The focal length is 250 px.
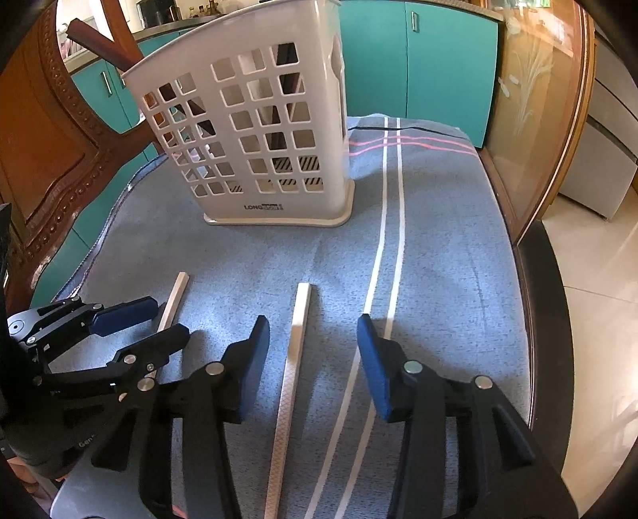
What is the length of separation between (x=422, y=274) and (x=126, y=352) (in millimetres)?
173

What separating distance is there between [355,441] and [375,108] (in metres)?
1.264

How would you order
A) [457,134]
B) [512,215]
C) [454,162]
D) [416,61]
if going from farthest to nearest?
[416,61] → [512,215] → [457,134] → [454,162]

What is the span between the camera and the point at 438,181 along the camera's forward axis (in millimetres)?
176

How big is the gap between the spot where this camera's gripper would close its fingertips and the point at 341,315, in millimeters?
16

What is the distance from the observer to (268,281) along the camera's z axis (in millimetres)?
159

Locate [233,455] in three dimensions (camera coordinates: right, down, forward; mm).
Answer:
(-42, 102, 92)

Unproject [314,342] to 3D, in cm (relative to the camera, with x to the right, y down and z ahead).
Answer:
(0.0, 4.5, 12.8)

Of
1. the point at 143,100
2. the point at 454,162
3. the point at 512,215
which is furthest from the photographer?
the point at 512,215

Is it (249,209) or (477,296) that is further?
(249,209)

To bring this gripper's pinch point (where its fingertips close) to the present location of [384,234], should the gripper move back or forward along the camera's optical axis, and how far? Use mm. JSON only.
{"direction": "forward", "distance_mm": 31}

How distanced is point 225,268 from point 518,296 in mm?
198

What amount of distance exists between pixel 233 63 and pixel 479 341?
0.631 ft

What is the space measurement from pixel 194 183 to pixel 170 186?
10.4 cm

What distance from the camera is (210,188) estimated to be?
0.180 m

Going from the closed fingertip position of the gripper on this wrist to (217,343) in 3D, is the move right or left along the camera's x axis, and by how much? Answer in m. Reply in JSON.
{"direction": "left", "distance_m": 0.061}

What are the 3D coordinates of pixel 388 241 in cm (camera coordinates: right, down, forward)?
(4.8, -1.2, 15.5)

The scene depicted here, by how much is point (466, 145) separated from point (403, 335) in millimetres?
216

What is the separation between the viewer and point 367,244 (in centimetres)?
16.0

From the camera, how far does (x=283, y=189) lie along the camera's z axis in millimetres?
168

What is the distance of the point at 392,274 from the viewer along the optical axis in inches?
5.54

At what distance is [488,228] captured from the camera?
13.9 cm

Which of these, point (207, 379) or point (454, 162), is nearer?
point (207, 379)

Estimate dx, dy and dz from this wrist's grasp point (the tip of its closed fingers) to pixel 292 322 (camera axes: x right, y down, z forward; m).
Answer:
(-0.014, -0.001, 0.006)

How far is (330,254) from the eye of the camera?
164 mm

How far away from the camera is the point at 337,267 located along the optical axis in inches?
6.14

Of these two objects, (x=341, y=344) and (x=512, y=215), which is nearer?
(x=341, y=344)
